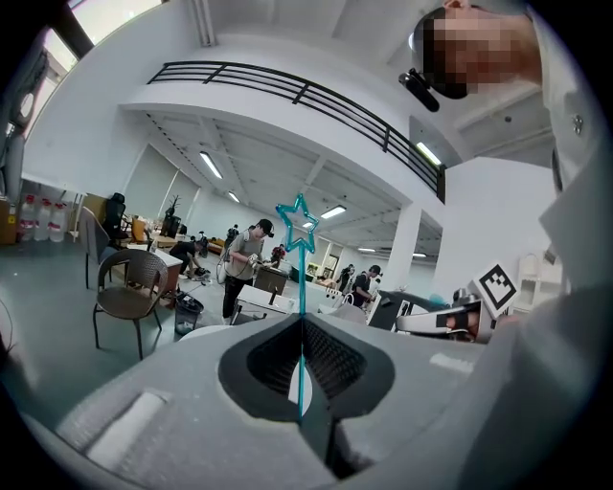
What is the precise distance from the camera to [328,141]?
61.06 inches

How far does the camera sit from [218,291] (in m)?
2.807

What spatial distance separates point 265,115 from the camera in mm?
1398

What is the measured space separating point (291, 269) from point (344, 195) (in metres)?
4.615

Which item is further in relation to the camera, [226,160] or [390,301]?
[226,160]

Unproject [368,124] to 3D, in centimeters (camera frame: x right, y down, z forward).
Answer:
(108.0, -193.0, 189.5)

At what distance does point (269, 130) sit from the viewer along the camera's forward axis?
1.520 meters

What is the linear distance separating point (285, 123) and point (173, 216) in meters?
4.563

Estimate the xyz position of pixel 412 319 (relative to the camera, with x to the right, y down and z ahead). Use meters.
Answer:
(0.162, 0.117, 0.169)

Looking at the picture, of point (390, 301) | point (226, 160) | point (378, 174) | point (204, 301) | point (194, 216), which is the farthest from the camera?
point (194, 216)

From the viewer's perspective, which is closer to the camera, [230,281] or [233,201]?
[230,281]

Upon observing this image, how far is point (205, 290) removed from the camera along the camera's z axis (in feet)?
8.416

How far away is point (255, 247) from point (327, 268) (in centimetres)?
330.4

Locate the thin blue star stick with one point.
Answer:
[302,288]

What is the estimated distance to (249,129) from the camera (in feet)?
6.325

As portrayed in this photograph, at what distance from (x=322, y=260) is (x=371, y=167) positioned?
354.1 centimetres

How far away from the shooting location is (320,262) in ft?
15.726

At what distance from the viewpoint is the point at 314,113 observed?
5.023ft
